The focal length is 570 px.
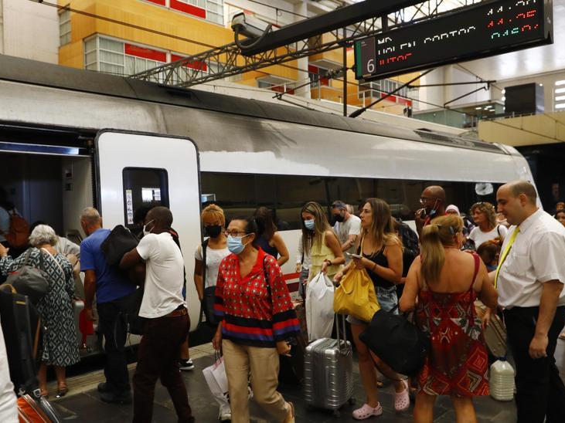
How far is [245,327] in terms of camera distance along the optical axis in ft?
11.9

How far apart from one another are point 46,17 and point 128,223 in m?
14.9

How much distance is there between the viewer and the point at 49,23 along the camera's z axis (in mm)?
17663

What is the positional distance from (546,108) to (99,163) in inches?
1499

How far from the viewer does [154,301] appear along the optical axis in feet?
12.5

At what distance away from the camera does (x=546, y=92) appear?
127ft

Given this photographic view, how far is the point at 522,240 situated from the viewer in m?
3.72

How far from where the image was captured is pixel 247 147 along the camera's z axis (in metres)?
7.07

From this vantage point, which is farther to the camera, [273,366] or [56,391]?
[56,391]

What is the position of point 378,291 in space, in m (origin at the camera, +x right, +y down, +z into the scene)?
(0.77, 0.65, 4.75)

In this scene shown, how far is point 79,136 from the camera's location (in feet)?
17.7

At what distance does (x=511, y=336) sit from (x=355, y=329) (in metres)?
1.14

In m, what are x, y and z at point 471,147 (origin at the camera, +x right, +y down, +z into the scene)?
(4.18, -1.45, 13.29)

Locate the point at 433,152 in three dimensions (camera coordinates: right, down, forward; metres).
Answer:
(2.91, -1.15, 11.46)

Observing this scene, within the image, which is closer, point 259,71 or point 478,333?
point 478,333

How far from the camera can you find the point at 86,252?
4.66 metres

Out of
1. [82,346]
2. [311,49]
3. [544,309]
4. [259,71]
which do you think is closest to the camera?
[544,309]

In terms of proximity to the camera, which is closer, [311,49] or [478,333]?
[478,333]

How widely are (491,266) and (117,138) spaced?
396 centimetres

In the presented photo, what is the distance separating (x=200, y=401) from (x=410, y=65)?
179 inches

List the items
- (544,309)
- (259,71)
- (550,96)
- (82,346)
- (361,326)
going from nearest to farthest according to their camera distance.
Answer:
(544,309) < (361,326) < (82,346) < (259,71) < (550,96)

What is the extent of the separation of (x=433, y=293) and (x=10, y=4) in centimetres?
1710

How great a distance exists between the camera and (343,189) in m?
8.59
